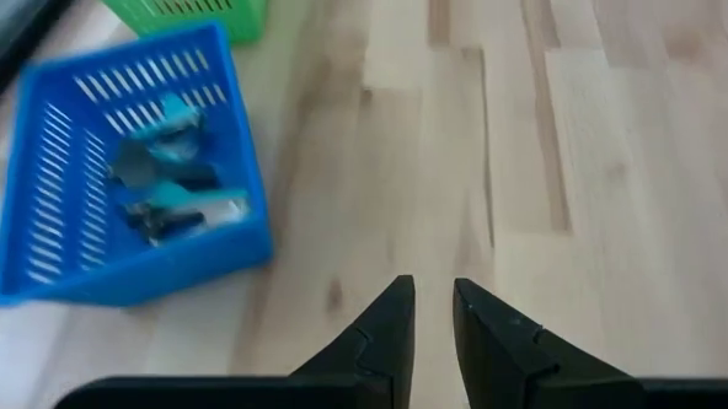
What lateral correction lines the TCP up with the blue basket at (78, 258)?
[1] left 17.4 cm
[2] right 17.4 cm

[1] left 17.4 cm

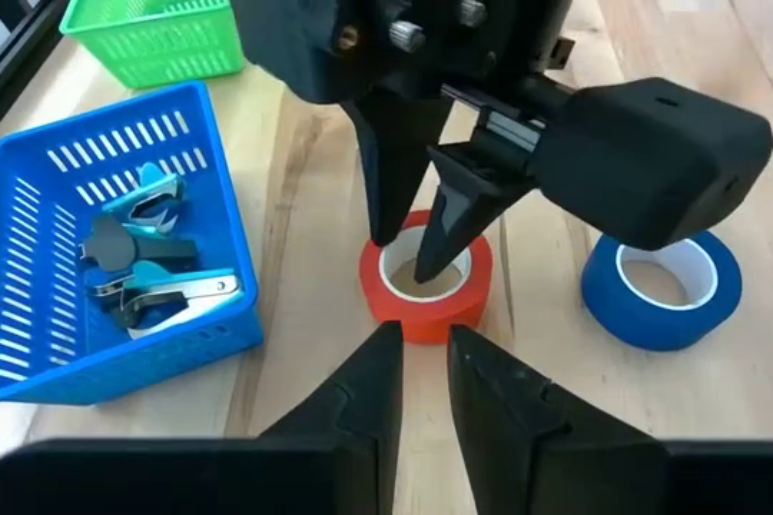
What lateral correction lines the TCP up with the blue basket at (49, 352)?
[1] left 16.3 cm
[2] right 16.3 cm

[1] left 16.3 cm

